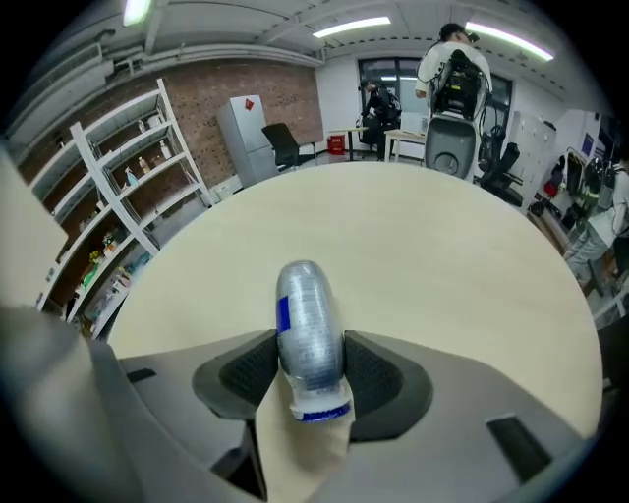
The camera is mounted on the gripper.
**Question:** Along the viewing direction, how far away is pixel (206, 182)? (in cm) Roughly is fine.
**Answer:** I'd estimate 205 cm.

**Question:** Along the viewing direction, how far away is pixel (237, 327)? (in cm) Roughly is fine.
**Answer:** I'd estimate 14 cm.

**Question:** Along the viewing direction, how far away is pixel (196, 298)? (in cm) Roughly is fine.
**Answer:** I'd estimate 16 cm.

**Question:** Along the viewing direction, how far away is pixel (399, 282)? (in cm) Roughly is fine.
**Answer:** I'd estimate 15 cm.

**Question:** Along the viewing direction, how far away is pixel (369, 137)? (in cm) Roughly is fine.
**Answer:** I'd estimate 290 cm.

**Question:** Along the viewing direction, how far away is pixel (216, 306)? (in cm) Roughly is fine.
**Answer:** I'd estimate 16 cm.

